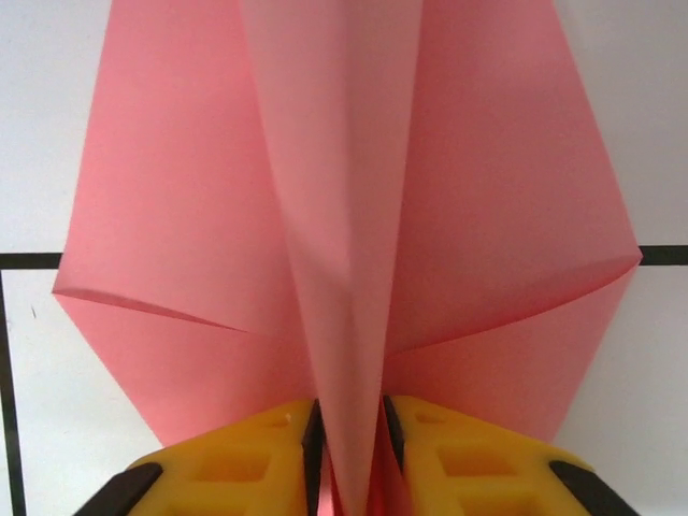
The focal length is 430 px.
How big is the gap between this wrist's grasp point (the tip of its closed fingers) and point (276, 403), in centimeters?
1.7

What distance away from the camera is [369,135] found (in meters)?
0.086

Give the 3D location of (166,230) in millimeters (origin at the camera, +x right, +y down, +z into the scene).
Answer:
(-39, -7, 94)

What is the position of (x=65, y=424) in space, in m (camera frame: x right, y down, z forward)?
(-0.070, 0.040, 0.105)

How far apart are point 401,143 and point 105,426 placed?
97 millimetres

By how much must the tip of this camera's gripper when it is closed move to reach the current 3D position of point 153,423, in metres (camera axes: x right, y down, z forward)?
(-0.047, 0.003, 0.006)

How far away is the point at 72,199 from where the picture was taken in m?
0.098

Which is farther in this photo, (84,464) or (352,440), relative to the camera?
(84,464)

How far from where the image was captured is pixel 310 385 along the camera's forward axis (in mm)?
92

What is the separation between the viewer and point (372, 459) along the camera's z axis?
82 mm

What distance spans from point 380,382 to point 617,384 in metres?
0.050

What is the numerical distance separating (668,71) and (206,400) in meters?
0.116

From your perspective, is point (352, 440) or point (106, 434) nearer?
point (352, 440)

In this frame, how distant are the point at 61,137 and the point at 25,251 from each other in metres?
0.029

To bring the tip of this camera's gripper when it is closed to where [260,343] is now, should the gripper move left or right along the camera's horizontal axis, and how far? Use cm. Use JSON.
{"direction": "left", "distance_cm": 2.0}

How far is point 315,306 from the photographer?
0.089m

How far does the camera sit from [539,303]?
0.280 ft

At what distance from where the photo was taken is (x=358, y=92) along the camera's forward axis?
85 mm

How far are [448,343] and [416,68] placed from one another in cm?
5.6

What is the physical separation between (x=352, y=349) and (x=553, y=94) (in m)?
0.063

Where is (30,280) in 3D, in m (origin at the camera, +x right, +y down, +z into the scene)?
(-0.076, 0.004, 0.102)

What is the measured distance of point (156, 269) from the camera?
95 mm

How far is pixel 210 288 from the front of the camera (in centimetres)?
9.4

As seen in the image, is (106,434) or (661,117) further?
(106,434)
